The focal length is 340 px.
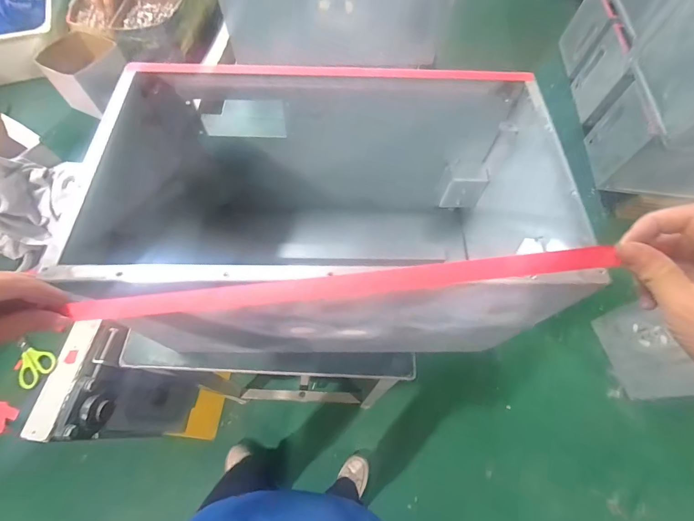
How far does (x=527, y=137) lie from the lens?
1.542 ft

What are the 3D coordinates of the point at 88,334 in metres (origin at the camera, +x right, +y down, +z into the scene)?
(-0.441, 0.126, 0.588)

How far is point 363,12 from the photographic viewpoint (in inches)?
32.36

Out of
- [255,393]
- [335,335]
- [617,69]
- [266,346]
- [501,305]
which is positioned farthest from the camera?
[617,69]

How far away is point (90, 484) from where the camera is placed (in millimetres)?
647

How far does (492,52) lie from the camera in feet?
7.17

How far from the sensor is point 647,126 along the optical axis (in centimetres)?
128.0

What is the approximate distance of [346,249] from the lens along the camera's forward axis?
80.7 cm

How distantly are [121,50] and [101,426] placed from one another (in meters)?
0.81

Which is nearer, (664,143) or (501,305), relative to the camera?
(501,305)

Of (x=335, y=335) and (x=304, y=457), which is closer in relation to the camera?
(x=335, y=335)

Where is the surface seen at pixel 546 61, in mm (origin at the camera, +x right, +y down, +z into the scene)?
(1126, -1123, 1947)

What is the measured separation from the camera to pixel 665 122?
1.23m

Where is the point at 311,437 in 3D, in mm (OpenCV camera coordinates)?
(-122, 608, 1184)

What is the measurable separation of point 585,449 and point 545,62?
1949 millimetres

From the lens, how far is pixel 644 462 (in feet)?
3.57

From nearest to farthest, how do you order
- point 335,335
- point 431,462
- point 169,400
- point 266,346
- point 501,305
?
point 501,305 < point 335,335 < point 266,346 < point 169,400 < point 431,462

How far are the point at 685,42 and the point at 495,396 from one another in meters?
1.40

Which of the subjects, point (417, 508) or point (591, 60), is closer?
point (417, 508)

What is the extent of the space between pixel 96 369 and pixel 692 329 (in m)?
0.74

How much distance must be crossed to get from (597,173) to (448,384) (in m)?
1.11

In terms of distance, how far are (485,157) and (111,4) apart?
95.4 cm

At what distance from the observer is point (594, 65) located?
5.375 ft
